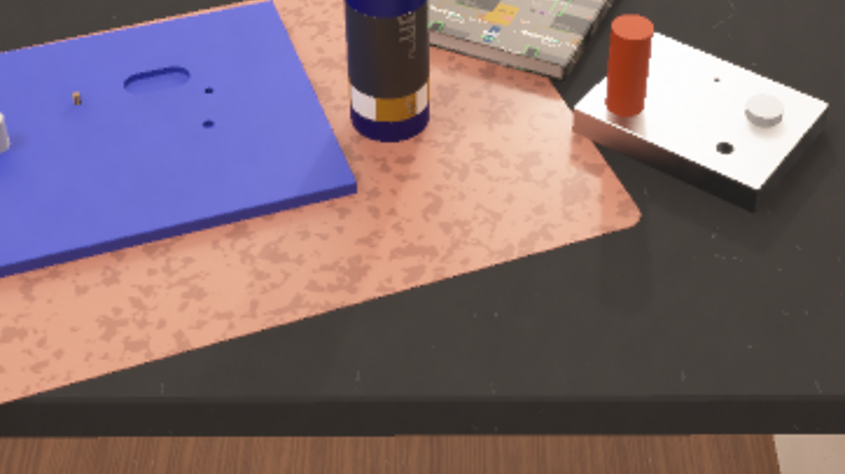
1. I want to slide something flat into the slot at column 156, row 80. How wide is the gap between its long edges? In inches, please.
Roughly 0.8 in
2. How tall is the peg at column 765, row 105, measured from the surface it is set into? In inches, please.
Roughly 0.3 in
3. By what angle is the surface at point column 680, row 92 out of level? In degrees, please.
Roughly 0 deg
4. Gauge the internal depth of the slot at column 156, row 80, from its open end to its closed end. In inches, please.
Roughly 0.2 in
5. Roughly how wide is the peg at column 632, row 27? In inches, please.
Roughly 0.9 in
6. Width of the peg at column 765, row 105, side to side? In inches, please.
Roughly 0.8 in
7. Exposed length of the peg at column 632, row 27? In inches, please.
Roughly 2.1 in
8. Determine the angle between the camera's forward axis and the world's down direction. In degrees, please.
Roughly 46 deg
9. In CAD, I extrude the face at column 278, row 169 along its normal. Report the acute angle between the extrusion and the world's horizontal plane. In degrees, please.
Roughly 90 deg
